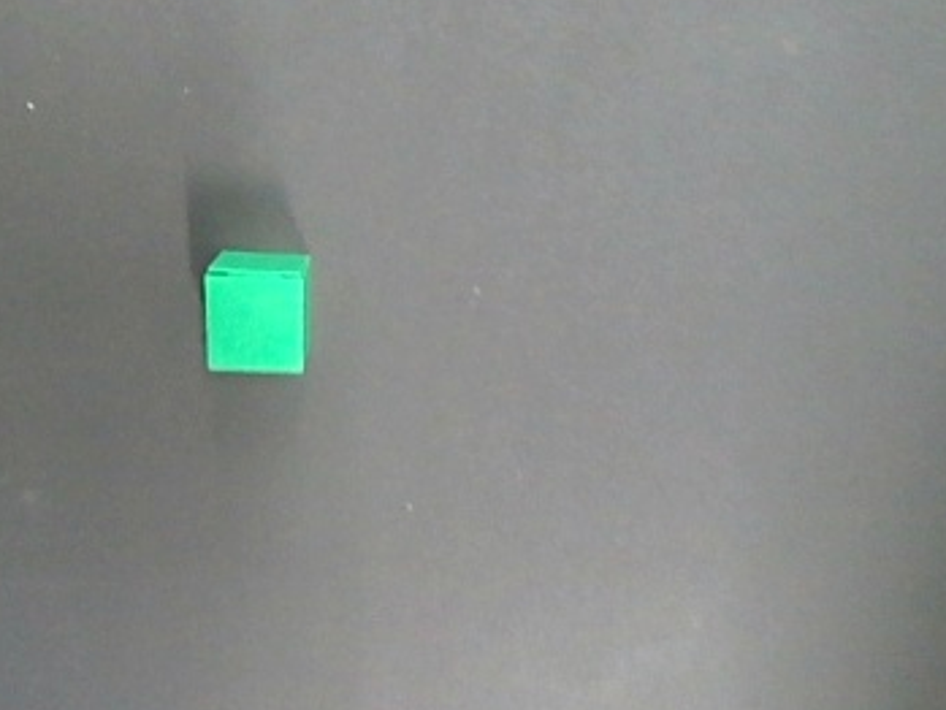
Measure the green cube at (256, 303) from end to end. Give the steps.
True size ≈ 4.3 cm
Endpoints: (254, 373), (258, 254)
Apparent size = √((258 − 254)² + (373 − 254)²) = 119 px
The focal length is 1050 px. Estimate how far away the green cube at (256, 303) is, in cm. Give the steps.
Distance = focal length × true size / apparent size = 1050 × 4.3 / 119 = 37.9 cm
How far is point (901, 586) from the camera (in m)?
0.451
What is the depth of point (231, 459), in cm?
44.3
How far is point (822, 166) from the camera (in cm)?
37.9
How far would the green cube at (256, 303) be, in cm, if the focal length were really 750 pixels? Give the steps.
Distance = focal length × true size / apparent size = 750 × 4.3 / 119 = 27.1 cm
